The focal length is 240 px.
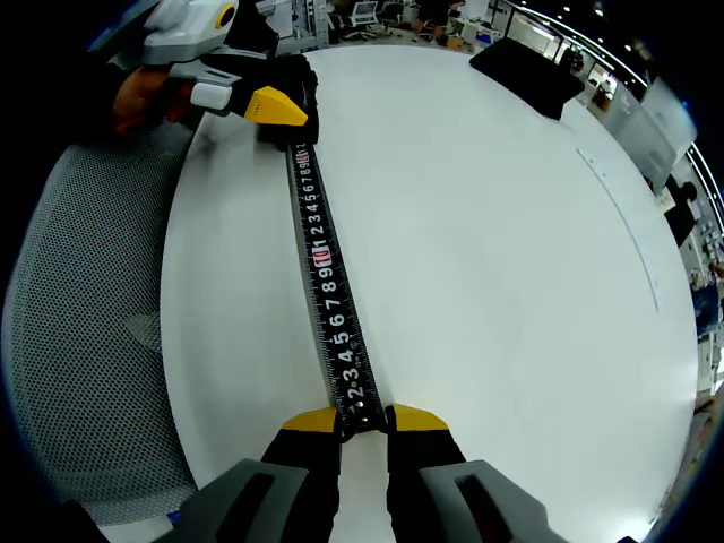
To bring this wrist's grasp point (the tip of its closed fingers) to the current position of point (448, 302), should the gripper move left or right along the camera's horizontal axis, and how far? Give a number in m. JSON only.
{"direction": "right", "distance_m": 0.050}

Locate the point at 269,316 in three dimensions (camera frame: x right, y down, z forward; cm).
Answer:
(-6.0, 1.8, 14.4)

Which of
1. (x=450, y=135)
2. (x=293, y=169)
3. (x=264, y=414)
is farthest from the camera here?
(x=450, y=135)

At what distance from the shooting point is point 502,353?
0.137m

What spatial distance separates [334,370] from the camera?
0.374 ft

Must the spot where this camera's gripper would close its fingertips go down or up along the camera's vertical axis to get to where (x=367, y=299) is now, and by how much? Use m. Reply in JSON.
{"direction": "up", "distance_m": 0.054}

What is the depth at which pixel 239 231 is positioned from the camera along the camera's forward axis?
0.164m

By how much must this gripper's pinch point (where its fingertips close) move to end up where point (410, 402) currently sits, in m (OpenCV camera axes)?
(0.023, 0.006, 0.003)

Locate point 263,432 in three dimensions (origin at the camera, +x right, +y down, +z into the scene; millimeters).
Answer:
(-64, 91, 121)

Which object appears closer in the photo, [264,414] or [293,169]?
[264,414]

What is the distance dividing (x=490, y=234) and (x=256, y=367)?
191 mm

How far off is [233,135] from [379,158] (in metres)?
0.177

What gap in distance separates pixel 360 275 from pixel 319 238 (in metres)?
0.035

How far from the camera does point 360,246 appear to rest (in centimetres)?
15.9

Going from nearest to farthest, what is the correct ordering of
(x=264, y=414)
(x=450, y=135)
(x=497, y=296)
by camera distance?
(x=264, y=414)
(x=497, y=296)
(x=450, y=135)

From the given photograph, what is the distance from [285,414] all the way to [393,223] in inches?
5.73

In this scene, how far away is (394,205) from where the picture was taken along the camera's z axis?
169 millimetres

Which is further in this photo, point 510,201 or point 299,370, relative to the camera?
point 510,201

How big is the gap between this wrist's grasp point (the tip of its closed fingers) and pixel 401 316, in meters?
0.052

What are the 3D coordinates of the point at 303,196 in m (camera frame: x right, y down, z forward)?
(-0.043, -0.065, 0.159)

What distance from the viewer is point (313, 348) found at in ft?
0.454

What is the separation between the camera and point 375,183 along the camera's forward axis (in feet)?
0.576

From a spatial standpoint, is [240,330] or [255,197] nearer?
[240,330]

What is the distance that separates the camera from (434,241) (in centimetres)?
16.0

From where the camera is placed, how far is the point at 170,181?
191 mm

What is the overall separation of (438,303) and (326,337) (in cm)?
7.3

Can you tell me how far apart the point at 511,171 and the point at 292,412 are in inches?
10.96
